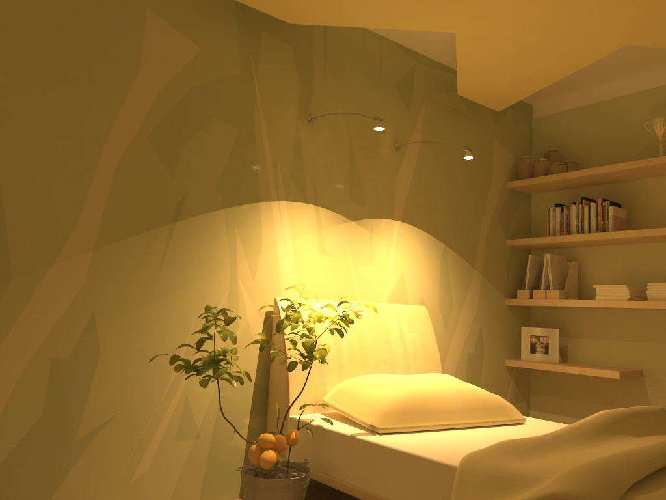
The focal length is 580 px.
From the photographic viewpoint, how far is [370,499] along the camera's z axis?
2.03 m

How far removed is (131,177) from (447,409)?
1.59 m

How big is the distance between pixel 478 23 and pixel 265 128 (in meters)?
1.08

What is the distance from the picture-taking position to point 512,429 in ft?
7.88

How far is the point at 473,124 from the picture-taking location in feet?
12.3

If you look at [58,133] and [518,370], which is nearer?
[58,133]

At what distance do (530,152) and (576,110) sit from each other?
1.35 ft

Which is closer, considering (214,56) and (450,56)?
(214,56)

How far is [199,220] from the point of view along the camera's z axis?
2.49 metres

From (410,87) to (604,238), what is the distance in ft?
4.76

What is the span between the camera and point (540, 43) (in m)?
2.76

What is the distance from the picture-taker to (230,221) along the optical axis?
259cm

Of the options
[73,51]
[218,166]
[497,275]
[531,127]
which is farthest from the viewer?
[531,127]

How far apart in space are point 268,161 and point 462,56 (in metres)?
1.13

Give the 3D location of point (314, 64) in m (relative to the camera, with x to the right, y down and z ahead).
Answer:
(-0.09, -0.94, 2.94)

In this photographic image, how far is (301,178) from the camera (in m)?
2.85

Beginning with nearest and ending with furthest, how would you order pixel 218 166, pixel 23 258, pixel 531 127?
pixel 23 258, pixel 218 166, pixel 531 127

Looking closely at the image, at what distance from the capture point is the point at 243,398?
2.58 metres

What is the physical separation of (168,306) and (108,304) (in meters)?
0.24

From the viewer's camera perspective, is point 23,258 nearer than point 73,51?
Yes

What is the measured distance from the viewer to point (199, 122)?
2.52 meters

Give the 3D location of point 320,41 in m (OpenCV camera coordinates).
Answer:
(-0.07, -1.08, 2.98)

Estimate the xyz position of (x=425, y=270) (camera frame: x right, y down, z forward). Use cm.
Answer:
(54, 12, 339)
